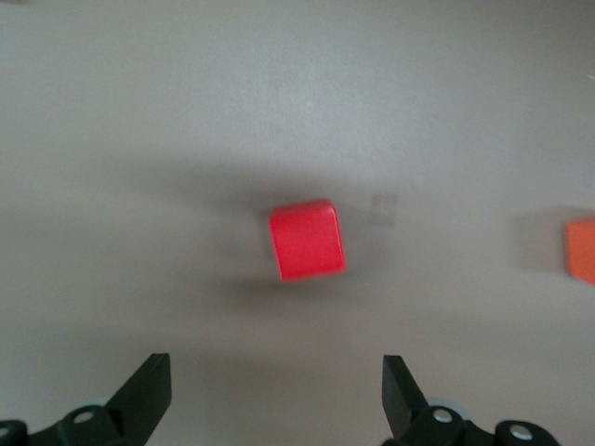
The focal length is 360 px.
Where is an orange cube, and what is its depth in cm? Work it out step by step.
Pixel: (579, 232)
Edges: (580, 220), (580, 279)
Span in the image = 279 - 220 = 59 px
Actual span ≈ 5.0 cm
Distance from the camera = focal length · actual span / span in the image = 360 · 5.0 / 59 = 30.5 cm
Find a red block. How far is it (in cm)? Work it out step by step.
Pixel: (304, 228)
Edges: (273, 246), (339, 233)
Span in the image = √((339 - 273)² + (246 - 233)²) = 67 px
Actual span ≈ 5.0 cm
Distance from the camera = focal length · actual span / span in the image = 360 · 5.0 / 67 = 26.9 cm
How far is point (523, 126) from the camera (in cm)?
29.5
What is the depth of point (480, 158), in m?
0.300
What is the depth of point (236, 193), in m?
0.302
